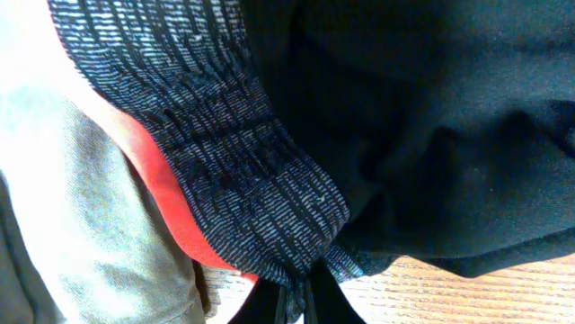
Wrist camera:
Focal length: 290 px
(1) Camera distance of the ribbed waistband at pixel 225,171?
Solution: 8.4 centimetres
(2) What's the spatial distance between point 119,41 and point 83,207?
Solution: 4.7 centimetres
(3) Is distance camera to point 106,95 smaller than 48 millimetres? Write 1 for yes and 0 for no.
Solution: 0
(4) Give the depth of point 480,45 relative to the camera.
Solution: 9.4 centimetres
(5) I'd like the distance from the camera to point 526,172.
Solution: 10.3 centimetres
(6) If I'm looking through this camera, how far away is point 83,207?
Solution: 8.2 centimetres
